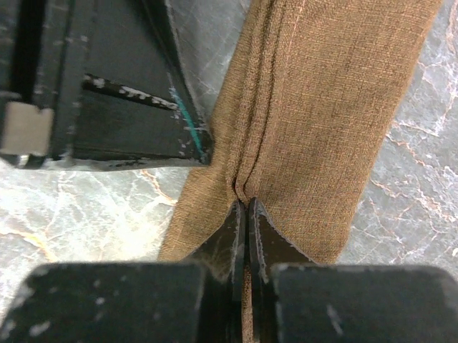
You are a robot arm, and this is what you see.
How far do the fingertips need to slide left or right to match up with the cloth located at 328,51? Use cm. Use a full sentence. The lateral offset of the cloth located at 328,51 from the gripper fingertips is 3.6 centimeters to the right.
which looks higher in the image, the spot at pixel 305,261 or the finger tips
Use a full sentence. In the image, the finger tips appear higher than the spot at pixel 305,261.
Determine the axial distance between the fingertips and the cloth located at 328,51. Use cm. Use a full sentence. Looking down the gripper's axis, the fingertips are behind the cloth located at 328,51 by 5.1 centimeters.
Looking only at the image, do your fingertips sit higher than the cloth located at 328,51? No.
